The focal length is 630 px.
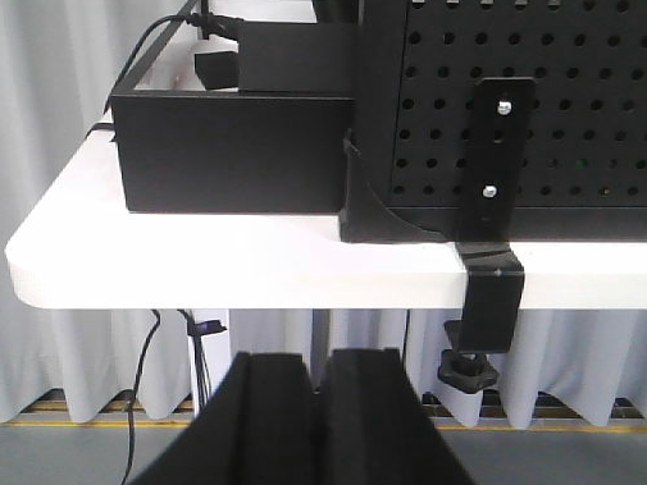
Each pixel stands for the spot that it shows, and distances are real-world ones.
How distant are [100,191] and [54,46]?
752 mm

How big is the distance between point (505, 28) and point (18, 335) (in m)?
1.253

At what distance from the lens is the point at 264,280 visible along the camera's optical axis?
0.336 meters

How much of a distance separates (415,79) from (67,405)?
4.104 feet

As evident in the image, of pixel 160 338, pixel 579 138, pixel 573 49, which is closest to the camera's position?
pixel 573 49

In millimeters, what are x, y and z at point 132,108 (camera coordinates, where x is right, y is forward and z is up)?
(-104, 343, 73)

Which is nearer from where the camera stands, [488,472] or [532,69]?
[532,69]

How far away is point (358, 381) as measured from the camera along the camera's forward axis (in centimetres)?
10.0

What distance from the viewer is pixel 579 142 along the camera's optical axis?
1.083ft

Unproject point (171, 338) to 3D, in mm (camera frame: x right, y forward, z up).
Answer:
(-318, 1318, -200)

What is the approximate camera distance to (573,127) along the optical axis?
326mm

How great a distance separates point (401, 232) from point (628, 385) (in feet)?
4.218

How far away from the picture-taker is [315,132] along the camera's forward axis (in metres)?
0.355

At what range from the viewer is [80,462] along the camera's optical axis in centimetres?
127.5

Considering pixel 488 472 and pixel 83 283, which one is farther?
pixel 488 472

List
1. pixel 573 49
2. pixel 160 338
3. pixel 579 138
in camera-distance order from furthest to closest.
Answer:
pixel 160 338 → pixel 579 138 → pixel 573 49

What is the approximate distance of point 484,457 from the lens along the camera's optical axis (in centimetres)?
133.5

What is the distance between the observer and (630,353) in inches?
53.87

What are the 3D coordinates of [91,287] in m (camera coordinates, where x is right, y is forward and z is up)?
(-0.122, 0.333, -0.024)

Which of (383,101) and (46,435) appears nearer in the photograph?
(383,101)

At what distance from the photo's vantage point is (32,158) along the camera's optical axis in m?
1.067

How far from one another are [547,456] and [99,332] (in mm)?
963

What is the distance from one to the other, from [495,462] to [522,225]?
110.0 cm
